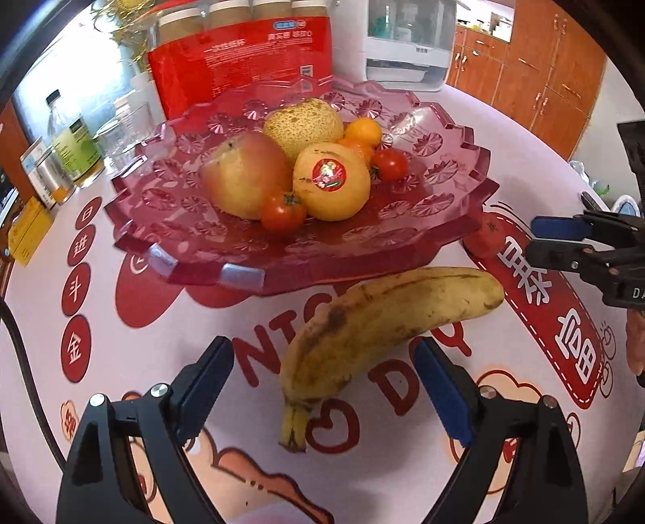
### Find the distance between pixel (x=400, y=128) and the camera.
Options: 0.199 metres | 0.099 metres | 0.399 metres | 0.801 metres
0.199 metres

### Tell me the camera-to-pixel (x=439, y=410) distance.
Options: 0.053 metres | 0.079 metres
0.079 metres

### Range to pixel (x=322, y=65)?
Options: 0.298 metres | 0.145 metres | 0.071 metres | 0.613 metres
0.298 metres

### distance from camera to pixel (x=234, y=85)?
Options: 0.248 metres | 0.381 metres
0.248 metres

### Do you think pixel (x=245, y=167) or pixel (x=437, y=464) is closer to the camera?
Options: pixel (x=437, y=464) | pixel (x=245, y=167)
pixel (x=437, y=464)

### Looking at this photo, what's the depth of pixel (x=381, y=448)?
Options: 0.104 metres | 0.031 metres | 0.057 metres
0.104 metres

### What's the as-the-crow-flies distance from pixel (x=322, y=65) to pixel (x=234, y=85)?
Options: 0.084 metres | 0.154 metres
0.154 metres

